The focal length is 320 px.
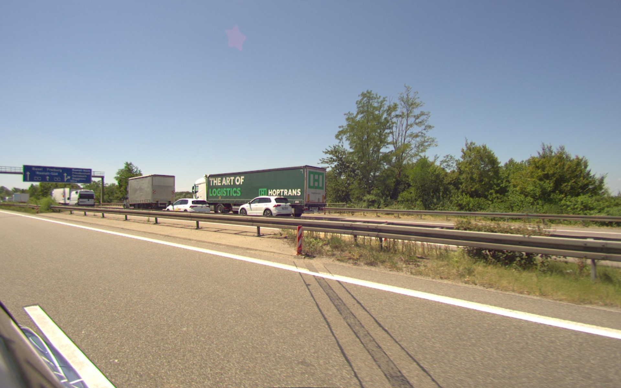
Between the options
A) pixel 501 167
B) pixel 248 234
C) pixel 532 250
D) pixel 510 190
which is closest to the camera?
pixel 532 250

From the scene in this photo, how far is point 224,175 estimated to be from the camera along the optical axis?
31395mm

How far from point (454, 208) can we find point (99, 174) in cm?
8194

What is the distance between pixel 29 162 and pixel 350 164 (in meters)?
72.2

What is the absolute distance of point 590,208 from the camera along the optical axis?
21.6 meters

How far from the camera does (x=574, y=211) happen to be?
2179 cm

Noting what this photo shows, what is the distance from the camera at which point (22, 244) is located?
10.2 m

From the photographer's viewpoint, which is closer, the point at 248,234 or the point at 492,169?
the point at 248,234

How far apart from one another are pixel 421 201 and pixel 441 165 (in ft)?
22.4

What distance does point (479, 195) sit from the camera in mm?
28109

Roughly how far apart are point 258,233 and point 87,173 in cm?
8258

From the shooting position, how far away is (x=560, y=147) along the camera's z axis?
2446 cm

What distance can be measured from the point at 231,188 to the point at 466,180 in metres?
21.3

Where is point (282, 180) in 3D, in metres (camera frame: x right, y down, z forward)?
(-1.92, -0.99, 26.23)

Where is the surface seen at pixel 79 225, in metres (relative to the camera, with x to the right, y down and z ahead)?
(-12.28, 1.75, 17.55)

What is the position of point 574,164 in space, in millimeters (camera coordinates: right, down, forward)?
(19471, -2032, 23343)

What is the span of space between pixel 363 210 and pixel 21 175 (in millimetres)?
76469

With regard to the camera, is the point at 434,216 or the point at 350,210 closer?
the point at 434,216

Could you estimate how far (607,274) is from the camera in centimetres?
532

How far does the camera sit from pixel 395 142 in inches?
1401

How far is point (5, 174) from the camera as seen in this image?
66574 mm

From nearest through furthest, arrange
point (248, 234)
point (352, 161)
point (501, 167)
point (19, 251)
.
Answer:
point (19, 251) → point (248, 234) → point (501, 167) → point (352, 161)

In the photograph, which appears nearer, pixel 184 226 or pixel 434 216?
pixel 184 226
